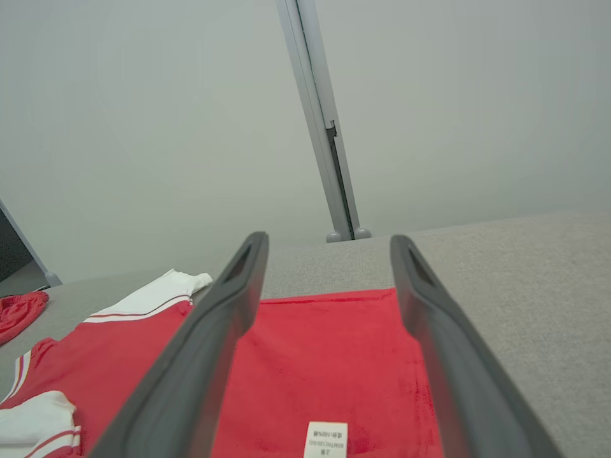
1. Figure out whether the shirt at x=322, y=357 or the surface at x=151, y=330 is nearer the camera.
The shirt at x=322, y=357
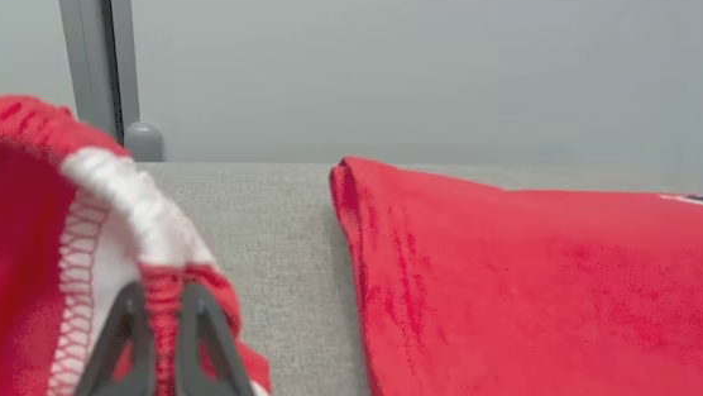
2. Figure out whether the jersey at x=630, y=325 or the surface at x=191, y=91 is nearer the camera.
The jersey at x=630, y=325
